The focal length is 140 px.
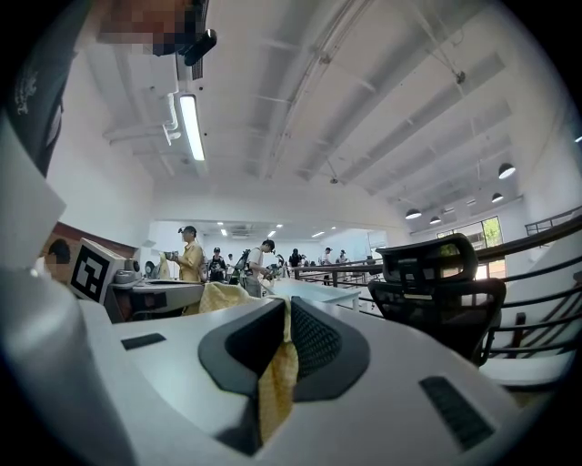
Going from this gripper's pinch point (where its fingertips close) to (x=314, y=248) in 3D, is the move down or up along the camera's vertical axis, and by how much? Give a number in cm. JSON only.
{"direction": "down", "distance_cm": 72.6}

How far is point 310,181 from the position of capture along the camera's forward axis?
429.7 cm

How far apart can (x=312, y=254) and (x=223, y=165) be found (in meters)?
4.665

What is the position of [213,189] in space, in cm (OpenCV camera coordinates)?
(-207.2, -107.9, 331.1)

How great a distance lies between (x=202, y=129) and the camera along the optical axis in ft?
6.693

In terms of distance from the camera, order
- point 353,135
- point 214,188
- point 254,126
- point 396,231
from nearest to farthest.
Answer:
1. point 254,126
2. point 353,135
3. point 214,188
4. point 396,231

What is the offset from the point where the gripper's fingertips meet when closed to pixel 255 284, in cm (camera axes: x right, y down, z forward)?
(-58.6, 85.2, 205.0)

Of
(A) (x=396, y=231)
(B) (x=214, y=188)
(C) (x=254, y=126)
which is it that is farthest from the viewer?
(A) (x=396, y=231)

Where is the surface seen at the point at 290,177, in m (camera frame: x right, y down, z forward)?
(-0.006, -1.613, 4.086)

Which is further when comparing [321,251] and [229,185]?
[321,251]

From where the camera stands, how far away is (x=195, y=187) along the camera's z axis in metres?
3.157

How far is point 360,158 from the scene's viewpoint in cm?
355.2

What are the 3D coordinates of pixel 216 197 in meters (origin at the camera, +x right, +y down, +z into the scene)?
(-1.953, -0.874, 3.326)

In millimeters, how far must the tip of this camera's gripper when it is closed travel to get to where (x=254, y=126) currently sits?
3046

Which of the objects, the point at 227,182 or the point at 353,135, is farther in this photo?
the point at 227,182

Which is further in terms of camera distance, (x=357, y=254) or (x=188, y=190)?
(x=357, y=254)

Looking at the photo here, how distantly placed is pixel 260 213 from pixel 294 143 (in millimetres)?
1963

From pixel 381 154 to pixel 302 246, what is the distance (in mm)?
4325

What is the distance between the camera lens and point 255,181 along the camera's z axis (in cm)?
371.8

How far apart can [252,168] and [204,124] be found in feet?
5.455

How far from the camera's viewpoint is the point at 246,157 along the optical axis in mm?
3002

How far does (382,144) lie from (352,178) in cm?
147.5

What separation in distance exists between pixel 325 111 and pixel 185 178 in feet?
12.321

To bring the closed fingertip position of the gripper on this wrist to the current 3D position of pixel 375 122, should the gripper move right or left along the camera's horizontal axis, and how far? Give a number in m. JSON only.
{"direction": "right", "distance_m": 1.889}

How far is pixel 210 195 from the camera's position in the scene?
3272mm

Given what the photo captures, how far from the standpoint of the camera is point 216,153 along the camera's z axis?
2.724 metres

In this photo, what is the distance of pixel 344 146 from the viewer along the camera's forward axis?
10.120ft
